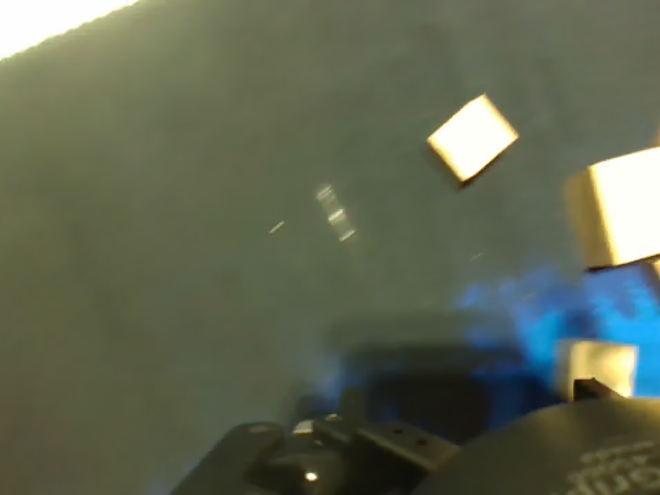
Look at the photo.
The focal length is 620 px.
1. Estimate the distance between the camera and the point at (x=464, y=43). Give it in millimeters.
351mm
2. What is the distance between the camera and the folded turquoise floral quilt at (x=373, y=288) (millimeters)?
This photo doesn't show any folded turquoise floral quilt.
3. How far off is the point at (x=432, y=28) from whoever took this picture (millimeters)?
352mm
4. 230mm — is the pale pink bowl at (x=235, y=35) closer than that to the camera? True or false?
This photo doesn't show any pale pink bowl.
5. Locate a small block and estimate the distance from the camera (millimeters).
(x=470, y=135), 320mm
